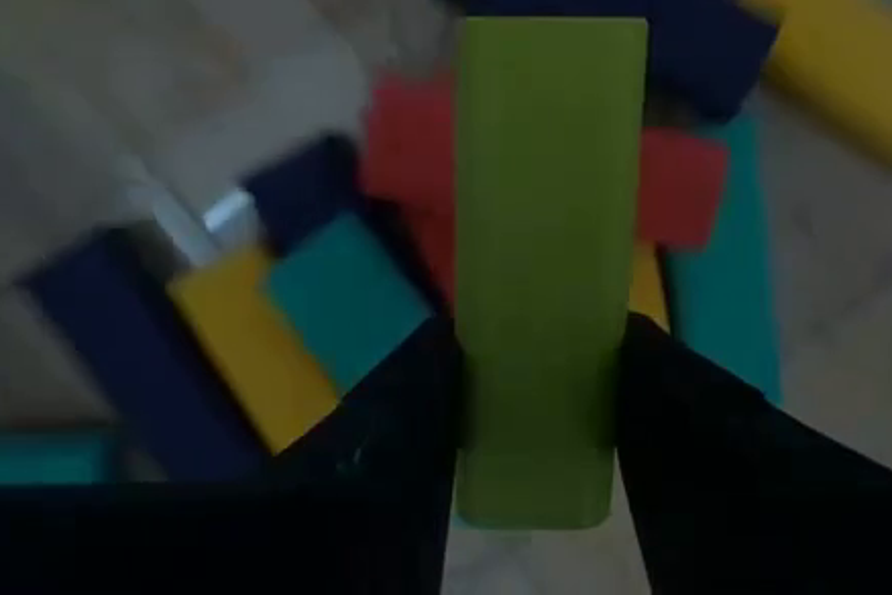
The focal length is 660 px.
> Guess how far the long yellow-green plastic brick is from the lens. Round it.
9 cm
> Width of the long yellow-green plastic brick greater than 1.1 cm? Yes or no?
Yes
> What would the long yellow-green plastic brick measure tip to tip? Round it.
7 cm
